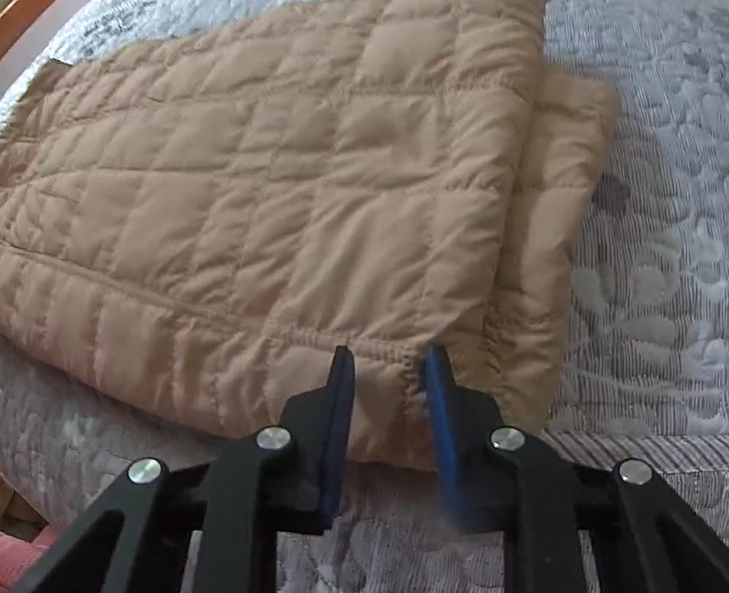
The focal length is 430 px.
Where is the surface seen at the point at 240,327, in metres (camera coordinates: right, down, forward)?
(-0.049, 0.013, 0.162)

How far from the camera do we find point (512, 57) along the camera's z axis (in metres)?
0.169

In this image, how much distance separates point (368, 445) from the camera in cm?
13.9

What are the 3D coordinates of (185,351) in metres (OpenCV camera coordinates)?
(-0.076, 0.024, 0.168)

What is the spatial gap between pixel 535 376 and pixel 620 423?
0.181 ft

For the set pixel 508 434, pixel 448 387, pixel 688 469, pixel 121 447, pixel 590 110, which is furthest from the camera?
pixel 121 447

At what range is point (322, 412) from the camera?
9.2 cm

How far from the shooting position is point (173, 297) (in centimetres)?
17.4

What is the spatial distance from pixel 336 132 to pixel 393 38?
0.235 ft

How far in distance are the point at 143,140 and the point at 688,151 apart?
325mm

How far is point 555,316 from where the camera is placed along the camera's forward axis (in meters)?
0.143

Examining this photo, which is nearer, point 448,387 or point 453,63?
point 448,387

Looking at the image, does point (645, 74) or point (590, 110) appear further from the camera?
point (645, 74)

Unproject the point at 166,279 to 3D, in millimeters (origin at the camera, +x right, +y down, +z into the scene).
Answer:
(-90, -6, 177)

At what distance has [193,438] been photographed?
19.6 cm

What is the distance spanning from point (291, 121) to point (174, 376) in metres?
0.130

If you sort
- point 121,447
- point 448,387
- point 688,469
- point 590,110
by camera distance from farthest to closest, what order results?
point 121,447 > point 590,110 > point 688,469 > point 448,387

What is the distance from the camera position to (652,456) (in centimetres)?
14.1

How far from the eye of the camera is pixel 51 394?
23.0cm

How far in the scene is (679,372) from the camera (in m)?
0.149

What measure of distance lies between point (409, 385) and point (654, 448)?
115mm

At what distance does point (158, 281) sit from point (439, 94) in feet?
0.508

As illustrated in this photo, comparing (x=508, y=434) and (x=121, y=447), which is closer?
(x=508, y=434)
